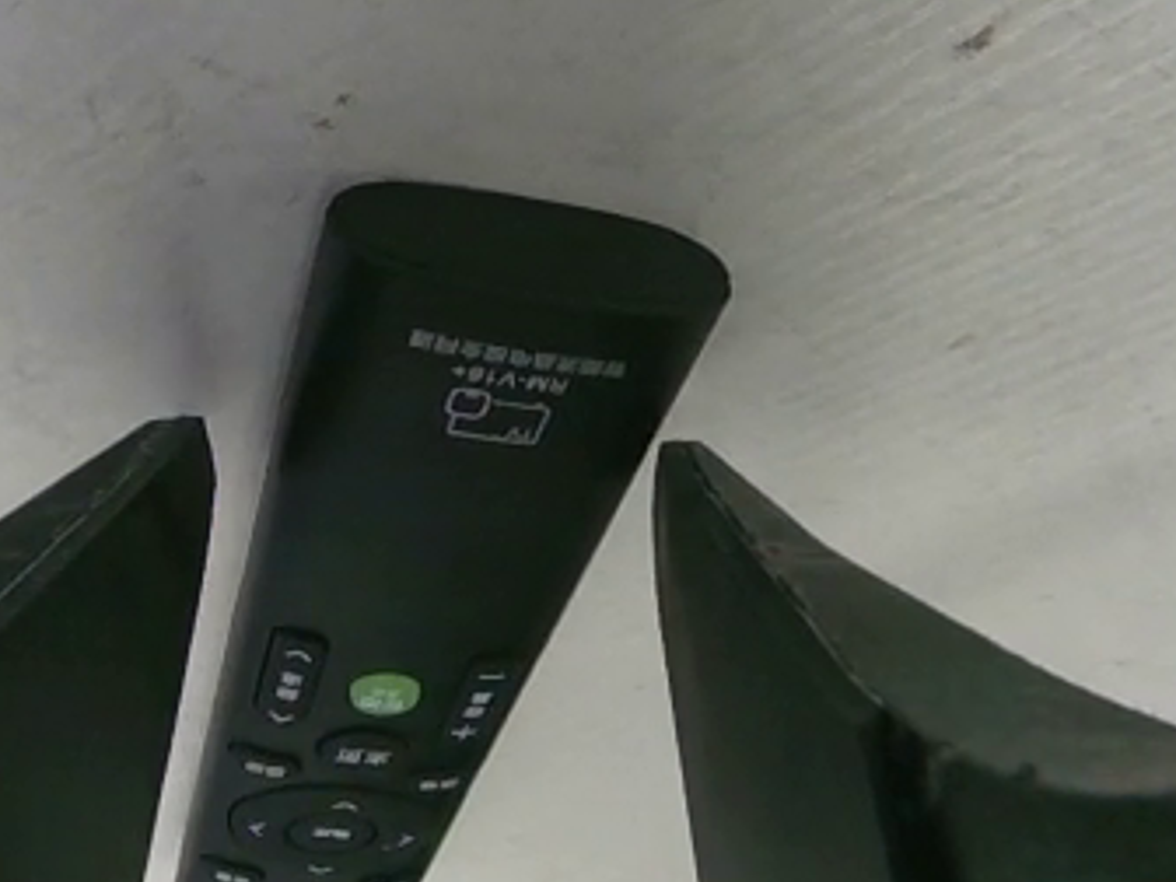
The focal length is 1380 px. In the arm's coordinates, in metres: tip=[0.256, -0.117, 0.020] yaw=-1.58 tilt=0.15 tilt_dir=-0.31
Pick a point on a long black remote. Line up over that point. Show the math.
Long black remote: at (498, 344)
Spot straight below the gripper: (426, 464)
Offset right in the image ≈ 0.008 m
Offset up in the image ≈ 0.023 m
Image right, in the arm's axes = (cos(yaw), sin(yaw)) = (cos(-1.58), sin(-1.58)) = (-0.009, -1.000)
Image up, in the arm's axes = (-sin(yaw), cos(yaw)) = (1.000, -0.009)
Move = offset right · image right + offset up · image up = 0.008 · (-0.009, -1.000) + 0.023 · (1.000, -0.009) = (0.023, -0.008) m
New position = tip + move = (0.256, -0.117) + (0.023, -0.008) = (0.279, -0.125) m
Length of the move = √(0.023² + (-0.008)²) = 0.024 m
Lined up to begin with (within 0.02 m)? 0.024 ≥ 0.02, so no
